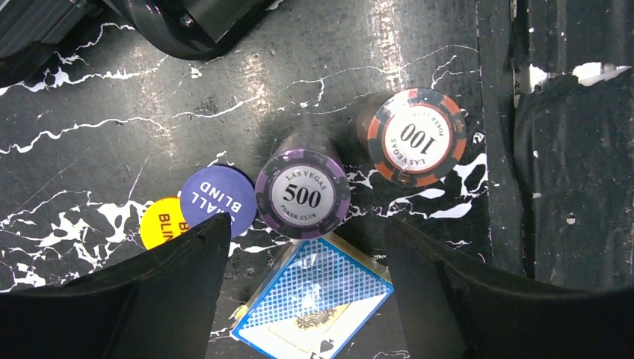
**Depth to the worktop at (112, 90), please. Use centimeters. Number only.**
19.2

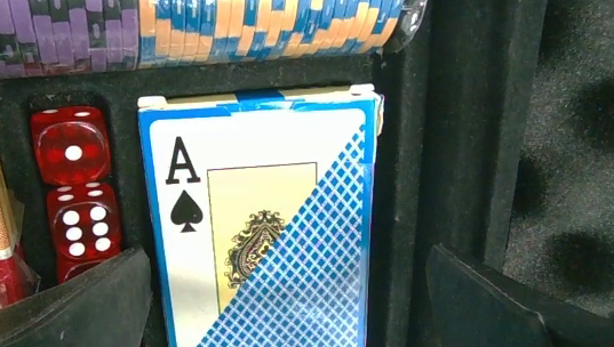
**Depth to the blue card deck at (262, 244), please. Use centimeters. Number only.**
14.8

